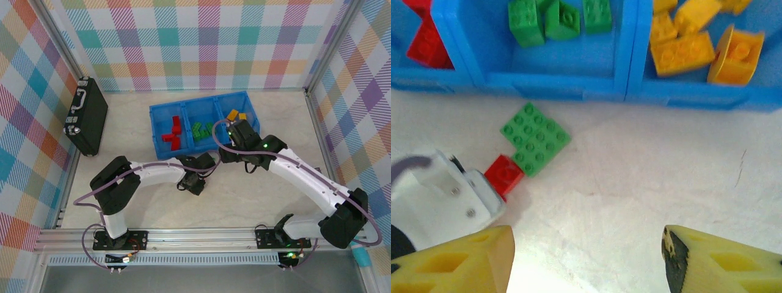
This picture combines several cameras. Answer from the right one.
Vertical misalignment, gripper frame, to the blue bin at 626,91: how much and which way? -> 1.9 centimetres up.
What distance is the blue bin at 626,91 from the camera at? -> 22.8 centimetres.
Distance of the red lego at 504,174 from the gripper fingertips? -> 19.1 centimetres.
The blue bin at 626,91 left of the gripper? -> Nope.
